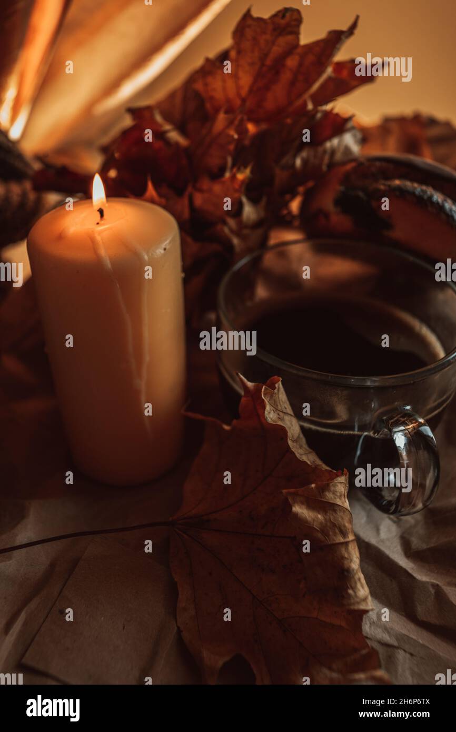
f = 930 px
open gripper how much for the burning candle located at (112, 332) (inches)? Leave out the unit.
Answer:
2.1
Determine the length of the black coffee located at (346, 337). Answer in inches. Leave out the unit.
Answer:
3.5
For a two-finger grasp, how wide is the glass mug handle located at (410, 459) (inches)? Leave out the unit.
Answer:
1.2
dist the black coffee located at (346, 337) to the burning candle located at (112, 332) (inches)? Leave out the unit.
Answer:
4.7
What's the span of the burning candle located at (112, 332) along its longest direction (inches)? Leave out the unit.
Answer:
4.8
